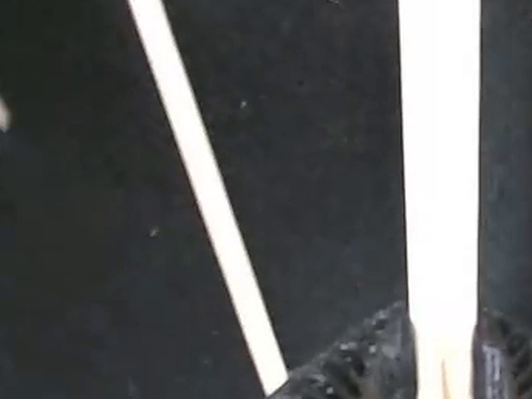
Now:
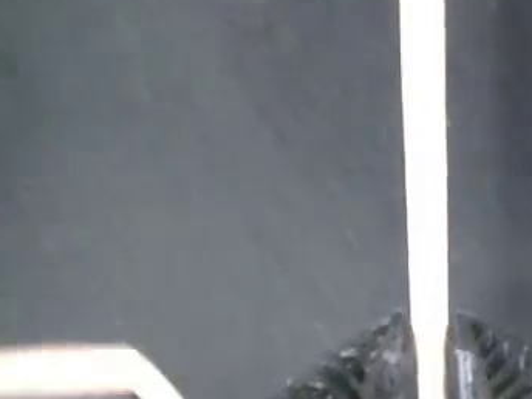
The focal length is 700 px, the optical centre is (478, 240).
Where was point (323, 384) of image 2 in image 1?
on the gripper
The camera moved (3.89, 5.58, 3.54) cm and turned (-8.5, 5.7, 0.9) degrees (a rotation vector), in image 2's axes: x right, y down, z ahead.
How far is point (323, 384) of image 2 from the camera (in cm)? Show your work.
Same point in image 1: it moves with the camera, so can't triangulate
Depth by eye ≈ 10.7 cm
